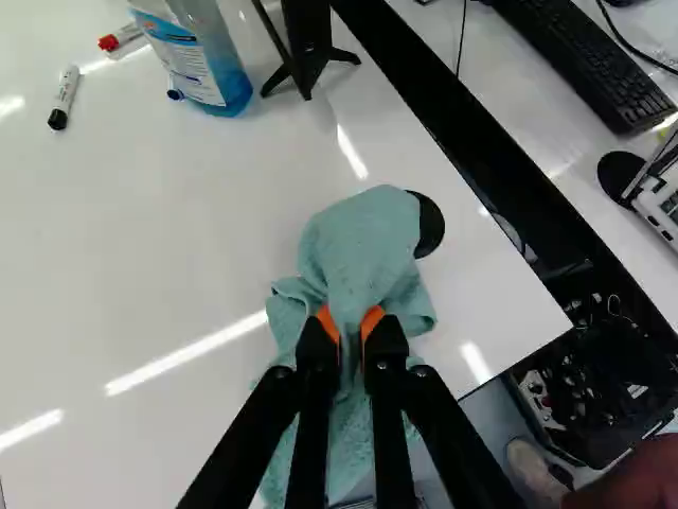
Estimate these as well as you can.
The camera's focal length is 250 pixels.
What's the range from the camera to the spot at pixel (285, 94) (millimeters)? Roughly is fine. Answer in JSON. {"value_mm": 359}
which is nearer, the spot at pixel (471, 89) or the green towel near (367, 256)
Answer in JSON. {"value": "green towel near (367, 256)"}
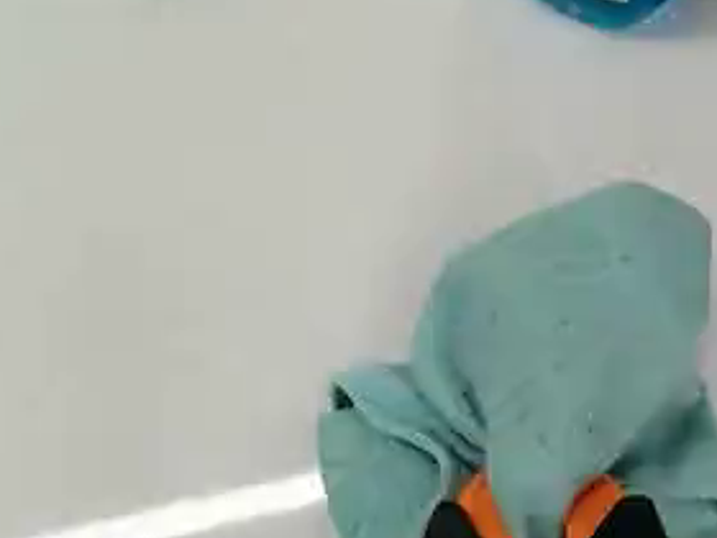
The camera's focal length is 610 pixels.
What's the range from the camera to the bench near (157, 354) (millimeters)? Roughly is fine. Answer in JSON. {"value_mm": 292}
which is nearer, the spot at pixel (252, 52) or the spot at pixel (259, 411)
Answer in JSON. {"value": "spot at pixel (259, 411)"}
